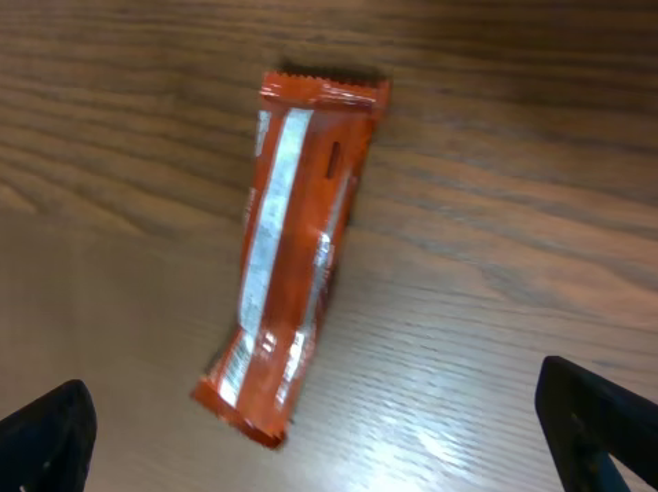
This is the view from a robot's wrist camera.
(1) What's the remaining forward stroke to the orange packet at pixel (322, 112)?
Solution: I'd say 11.0 centimeters.
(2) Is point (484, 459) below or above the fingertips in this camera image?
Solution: In the camera image, point (484, 459) is below the fingertips.
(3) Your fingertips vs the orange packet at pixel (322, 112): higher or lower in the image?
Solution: The fingertips are lower in the image.
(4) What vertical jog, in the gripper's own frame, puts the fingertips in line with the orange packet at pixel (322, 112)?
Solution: It's 4.6 centimeters up.
